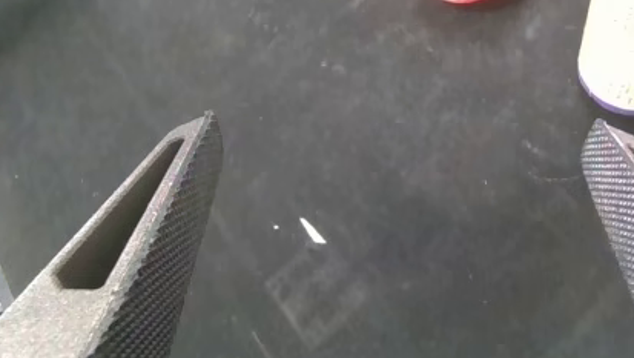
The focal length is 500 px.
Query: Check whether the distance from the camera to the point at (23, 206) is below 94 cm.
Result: Yes
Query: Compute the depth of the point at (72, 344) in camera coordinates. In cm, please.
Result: 7.8
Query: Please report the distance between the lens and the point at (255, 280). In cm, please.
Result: 31.0
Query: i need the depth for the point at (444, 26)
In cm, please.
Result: 31.4
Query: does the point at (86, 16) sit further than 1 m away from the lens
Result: No
